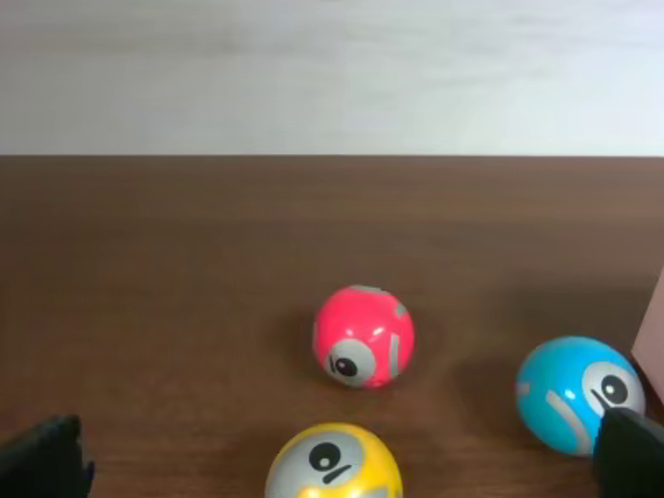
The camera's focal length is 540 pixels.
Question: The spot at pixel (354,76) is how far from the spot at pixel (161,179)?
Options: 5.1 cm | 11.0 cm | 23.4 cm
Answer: 23.4 cm

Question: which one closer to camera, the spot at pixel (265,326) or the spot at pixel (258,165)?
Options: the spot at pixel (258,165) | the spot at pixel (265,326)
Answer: the spot at pixel (265,326)

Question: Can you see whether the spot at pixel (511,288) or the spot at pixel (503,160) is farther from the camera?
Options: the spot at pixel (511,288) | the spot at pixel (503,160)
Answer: the spot at pixel (503,160)

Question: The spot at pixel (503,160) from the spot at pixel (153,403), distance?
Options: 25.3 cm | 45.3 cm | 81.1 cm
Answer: 45.3 cm

